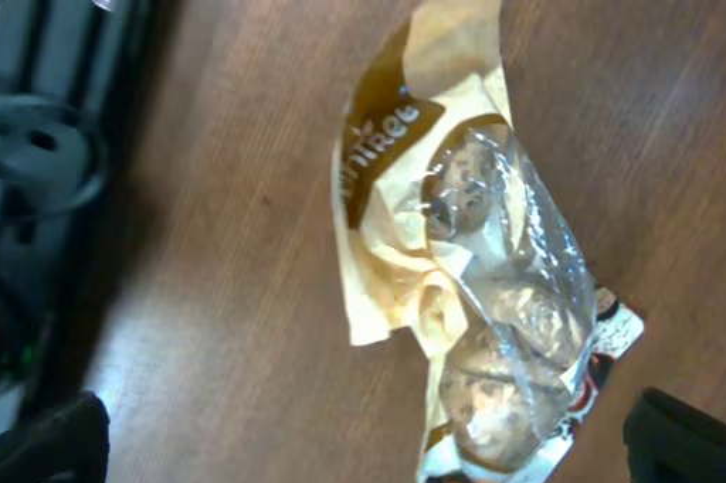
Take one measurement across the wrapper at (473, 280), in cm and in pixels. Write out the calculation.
Real span ≈ 17.9 cm
Endpoints: (377, 58), (555, 467)
Span in pixels = √((555 − 377)² + (467 − 58)²) = 446 px
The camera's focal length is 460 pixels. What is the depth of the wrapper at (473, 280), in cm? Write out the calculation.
Distance from the camera = focal length × real span / span in pixels = 460 × 17.9 / 446 = 18.5 cm
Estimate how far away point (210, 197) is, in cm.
21.0
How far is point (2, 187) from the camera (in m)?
0.174
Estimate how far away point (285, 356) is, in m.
0.227
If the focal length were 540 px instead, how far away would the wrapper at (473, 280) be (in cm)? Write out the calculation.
Distance from the camera = focal length × real span / span in pixels = 540 × 17.9 / 446 = 21.7 cm
